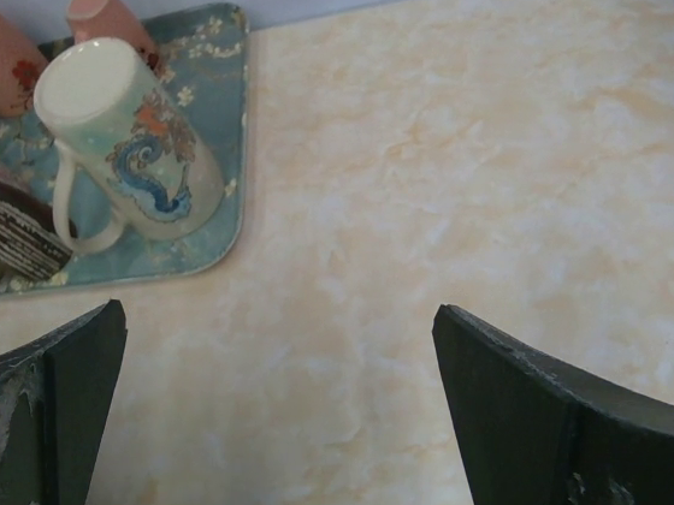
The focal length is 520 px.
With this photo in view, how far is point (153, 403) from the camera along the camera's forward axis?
365mm

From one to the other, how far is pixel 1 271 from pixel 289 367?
0.871 feet

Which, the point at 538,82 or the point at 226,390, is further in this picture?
the point at 538,82

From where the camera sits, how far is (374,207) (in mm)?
406

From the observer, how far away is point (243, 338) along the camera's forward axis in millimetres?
376

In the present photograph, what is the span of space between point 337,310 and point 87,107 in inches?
8.34

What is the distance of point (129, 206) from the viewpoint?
37.3 centimetres

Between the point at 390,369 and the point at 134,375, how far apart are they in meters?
0.189

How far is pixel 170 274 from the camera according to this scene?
15.83 inches

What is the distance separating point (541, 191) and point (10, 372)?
1.212ft

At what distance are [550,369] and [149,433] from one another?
1.065ft

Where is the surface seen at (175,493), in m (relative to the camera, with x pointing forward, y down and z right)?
(0.336, 0.159, -0.107)

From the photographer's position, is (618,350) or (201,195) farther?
(201,195)

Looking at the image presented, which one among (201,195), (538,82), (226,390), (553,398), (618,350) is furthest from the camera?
(538,82)

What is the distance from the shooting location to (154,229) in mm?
401

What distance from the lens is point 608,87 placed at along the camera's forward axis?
0.418 m

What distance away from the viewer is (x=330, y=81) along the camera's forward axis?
47.2 centimetres

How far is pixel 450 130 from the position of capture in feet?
1.396

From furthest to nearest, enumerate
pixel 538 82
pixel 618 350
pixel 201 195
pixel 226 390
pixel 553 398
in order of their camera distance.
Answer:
1. pixel 538 82
2. pixel 201 195
3. pixel 226 390
4. pixel 618 350
5. pixel 553 398

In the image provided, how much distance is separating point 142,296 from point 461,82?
0.318 meters

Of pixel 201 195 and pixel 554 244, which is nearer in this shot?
pixel 554 244

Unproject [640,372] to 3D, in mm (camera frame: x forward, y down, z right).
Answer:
(325, 71, 180)

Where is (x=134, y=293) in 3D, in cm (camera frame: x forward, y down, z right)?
(40.8, 3.4, -16.4)
